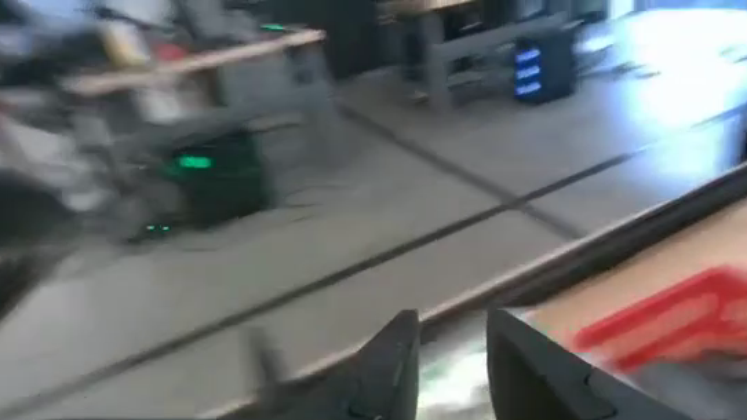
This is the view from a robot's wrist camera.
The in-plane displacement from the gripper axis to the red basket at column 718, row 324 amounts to 16.2 centimeters right and 7.0 centimeters down.
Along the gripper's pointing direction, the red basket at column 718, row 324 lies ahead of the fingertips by 12.9 centimeters.
